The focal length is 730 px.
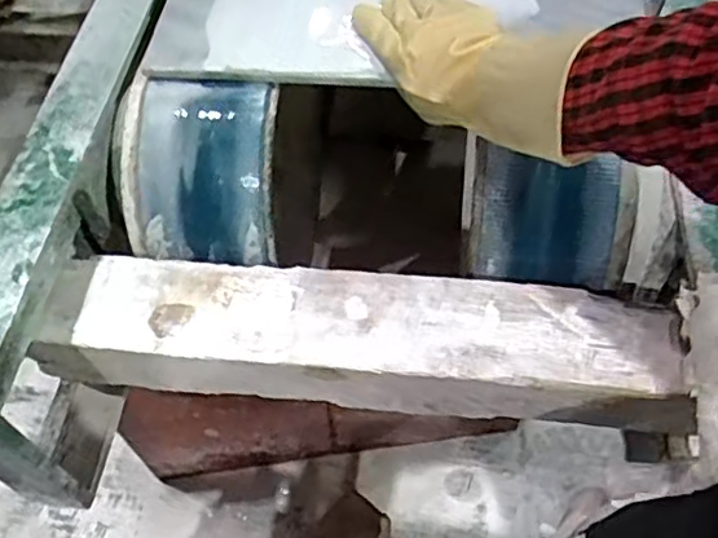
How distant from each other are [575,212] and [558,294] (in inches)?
2.92

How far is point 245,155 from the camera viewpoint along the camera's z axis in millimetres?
656

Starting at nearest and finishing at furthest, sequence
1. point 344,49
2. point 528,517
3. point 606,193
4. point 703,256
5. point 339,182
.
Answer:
point 703,256, point 606,193, point 344,49, point 528,517, point 339,182

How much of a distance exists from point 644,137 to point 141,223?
439mm

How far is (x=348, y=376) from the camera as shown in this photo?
24.59 inches

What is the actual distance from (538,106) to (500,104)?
0.034 metres

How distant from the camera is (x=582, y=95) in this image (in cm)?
46.5

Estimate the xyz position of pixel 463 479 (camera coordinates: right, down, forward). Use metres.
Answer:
(0.172, 0.346, 1.205)

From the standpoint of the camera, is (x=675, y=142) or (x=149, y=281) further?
(x=149, y=281)

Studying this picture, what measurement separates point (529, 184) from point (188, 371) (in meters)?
0.340

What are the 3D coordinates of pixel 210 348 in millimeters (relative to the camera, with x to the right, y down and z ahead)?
(-127, 68, 623)

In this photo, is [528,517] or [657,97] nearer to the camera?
[657,97]

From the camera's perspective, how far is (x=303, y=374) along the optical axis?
62.7cm

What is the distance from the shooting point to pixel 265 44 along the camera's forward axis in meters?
0.769

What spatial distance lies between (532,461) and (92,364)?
796 millimetres

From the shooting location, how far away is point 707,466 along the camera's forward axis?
48.1cm

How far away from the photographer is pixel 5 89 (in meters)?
1.675

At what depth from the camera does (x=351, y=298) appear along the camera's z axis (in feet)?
2.111

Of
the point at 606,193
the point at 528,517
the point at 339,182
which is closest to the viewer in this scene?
the point at 606,193

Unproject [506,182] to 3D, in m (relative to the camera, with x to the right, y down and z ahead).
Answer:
(0.129, -0.075, 0.639)

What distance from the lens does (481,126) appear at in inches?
22.01

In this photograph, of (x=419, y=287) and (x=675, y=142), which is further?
(x=419, y=287)

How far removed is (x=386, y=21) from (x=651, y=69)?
301 mm
